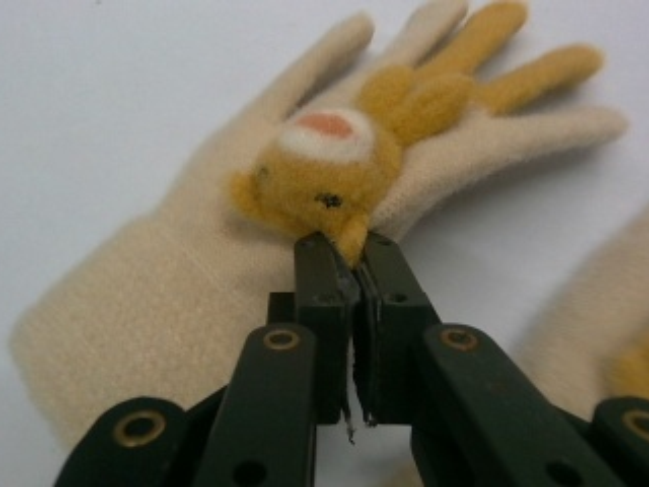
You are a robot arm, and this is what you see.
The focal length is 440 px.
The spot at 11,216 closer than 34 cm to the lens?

Yes.

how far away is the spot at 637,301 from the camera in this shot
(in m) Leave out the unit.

0.112

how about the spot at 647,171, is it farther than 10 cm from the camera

Yes.

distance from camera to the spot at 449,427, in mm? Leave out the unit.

59

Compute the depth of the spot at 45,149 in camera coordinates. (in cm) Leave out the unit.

16.7

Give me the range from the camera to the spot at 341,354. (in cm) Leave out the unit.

7.6

